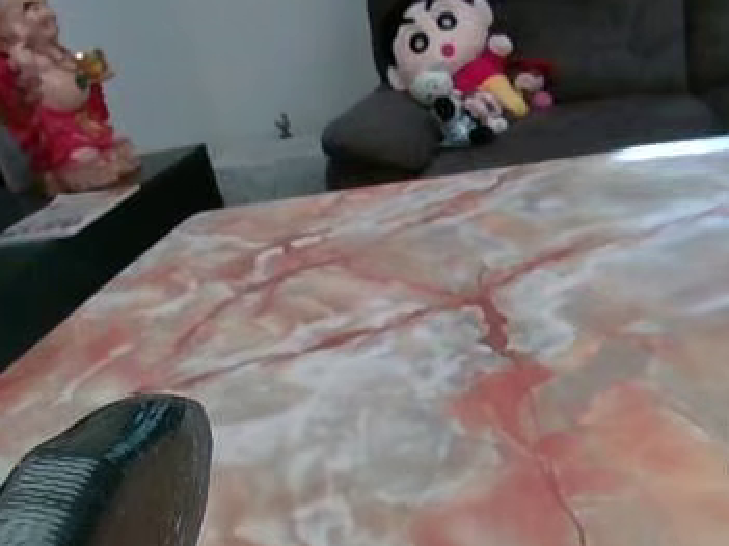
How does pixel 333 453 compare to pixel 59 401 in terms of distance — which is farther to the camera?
pixel 59 401

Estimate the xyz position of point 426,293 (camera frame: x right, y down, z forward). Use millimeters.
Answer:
(40, 14, 537)

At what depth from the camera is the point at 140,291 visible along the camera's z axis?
675 mm

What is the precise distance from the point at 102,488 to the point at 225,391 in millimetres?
410

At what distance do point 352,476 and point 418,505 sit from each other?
4.1 centimetres

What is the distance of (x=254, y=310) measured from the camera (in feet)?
1.901

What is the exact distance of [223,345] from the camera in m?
0.535

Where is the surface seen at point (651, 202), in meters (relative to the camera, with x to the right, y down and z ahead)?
(0.205, -0.050, 0.598)

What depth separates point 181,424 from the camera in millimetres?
92

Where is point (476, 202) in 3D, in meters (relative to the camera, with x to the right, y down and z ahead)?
(0.092, -0.056, 0.689)

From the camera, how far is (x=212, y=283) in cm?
65.1

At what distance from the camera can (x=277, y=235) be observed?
2.387 ft

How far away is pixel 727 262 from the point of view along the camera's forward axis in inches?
18.94

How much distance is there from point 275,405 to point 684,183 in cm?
35.9

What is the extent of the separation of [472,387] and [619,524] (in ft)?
0.420

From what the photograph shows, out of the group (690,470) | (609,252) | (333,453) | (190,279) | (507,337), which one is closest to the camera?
(690,470)

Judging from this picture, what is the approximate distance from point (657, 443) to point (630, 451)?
0.040 feet

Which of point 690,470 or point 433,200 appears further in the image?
point 433,200

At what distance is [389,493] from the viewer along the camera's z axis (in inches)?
13.81

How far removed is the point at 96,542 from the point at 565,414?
330 millimetres

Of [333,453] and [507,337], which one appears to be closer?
[333,453]

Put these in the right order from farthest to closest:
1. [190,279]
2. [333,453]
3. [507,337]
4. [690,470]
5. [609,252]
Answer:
[190,279], [609,252], [507,337], [333,453], [690,470]

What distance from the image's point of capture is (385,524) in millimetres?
332
